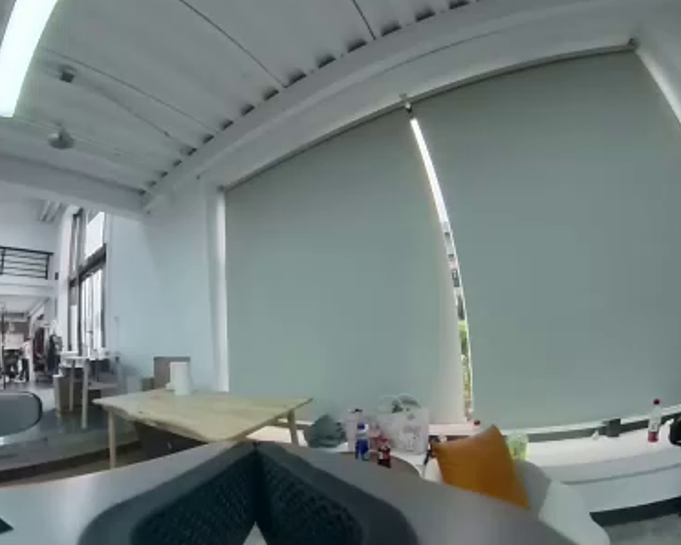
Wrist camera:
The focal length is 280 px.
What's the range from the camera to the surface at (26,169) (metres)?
1.54
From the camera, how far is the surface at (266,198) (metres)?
2.27
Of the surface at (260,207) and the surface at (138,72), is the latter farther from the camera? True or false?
false
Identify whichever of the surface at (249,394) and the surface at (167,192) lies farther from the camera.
surface at (167,192)
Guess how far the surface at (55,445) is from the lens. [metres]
1.28
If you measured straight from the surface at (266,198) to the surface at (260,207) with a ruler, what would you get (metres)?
0.09
